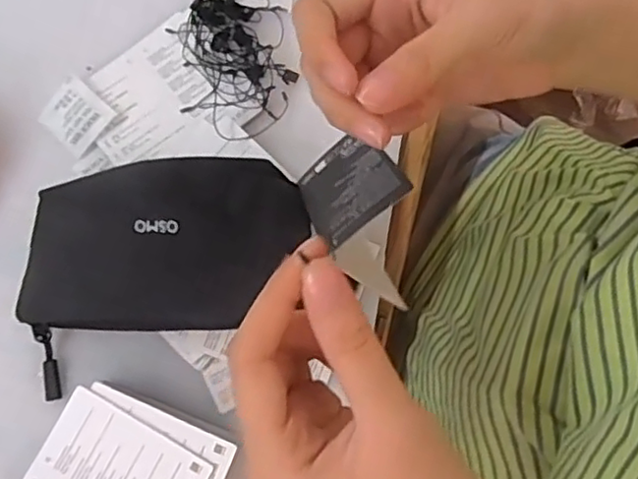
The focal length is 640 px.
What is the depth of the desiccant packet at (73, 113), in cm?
41.7
